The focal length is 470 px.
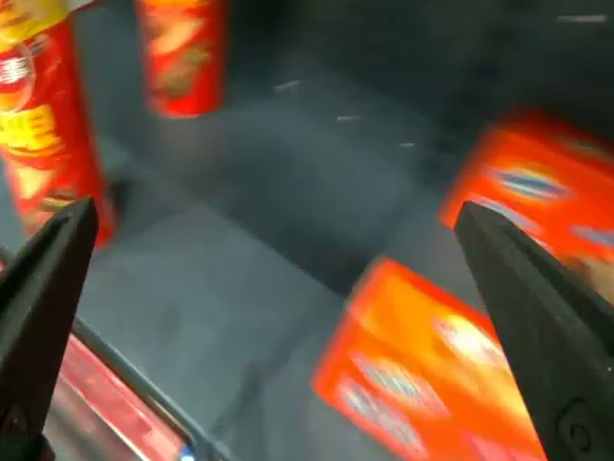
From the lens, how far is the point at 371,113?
0.42 m

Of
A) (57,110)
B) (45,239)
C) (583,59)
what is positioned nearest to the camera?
(45,239)

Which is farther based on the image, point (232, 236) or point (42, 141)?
point (232, 236)

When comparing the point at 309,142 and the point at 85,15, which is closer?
the point at 309,142

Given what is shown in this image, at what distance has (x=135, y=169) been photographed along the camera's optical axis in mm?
364

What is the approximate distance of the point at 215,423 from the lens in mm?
267

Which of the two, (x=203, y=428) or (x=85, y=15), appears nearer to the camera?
(x=203, y=428)

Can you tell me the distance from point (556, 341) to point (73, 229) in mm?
98

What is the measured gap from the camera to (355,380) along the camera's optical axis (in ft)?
0.83

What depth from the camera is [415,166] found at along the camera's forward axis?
15.75 inches

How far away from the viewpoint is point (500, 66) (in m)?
0.35

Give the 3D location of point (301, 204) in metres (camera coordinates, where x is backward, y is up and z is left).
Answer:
(-0.365, 0.021, 0.005)

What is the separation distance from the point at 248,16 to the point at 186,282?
26.7 centimetres

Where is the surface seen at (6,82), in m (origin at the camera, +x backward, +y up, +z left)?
(-0.197, 0.068, 0.137)

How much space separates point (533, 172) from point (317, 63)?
0.665 ft

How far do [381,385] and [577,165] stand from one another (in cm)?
19.6

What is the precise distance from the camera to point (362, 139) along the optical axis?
0.41 meters

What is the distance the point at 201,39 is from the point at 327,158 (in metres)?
0.14

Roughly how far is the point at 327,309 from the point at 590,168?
0.19m

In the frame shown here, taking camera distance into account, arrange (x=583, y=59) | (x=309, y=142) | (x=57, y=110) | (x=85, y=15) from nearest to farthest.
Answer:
(x=57, y=110), (x=583, y=59), (x=309, y=142), (x=85, y=15)

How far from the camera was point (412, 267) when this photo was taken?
0.34 metres

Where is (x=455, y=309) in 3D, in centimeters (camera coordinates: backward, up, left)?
(-21.1, -3.4, -6.3)

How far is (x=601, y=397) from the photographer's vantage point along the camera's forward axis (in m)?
0.08
